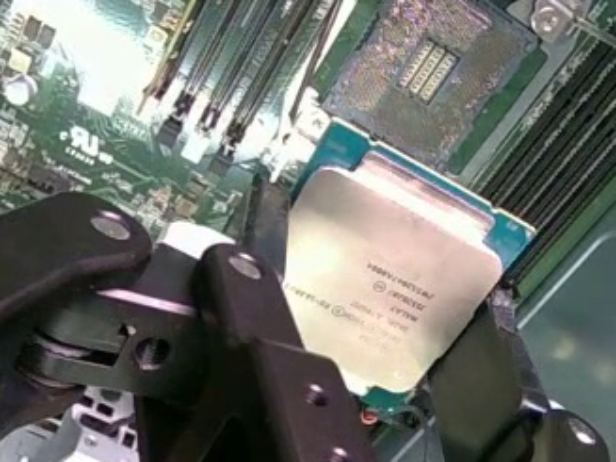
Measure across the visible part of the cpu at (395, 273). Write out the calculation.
Actual size ~ 4.3 cm
Edges: (296, 198), (466, 327)
Apparent size = sqrt((466 - 296)**2 + (327 - 198)**2) = 213 px
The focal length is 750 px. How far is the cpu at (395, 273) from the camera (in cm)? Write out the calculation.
Depth = focal length * actual size / apparent size = 750 * 4.3 / 213 = 15.1 cm
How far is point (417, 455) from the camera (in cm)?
33.7
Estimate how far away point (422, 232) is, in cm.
14.0
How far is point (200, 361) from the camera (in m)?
0.11
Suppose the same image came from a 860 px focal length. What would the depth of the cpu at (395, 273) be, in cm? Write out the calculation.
Depth = focal length * actual size / apparent size = 860 * 4.3 / 213 = 17.4 cm
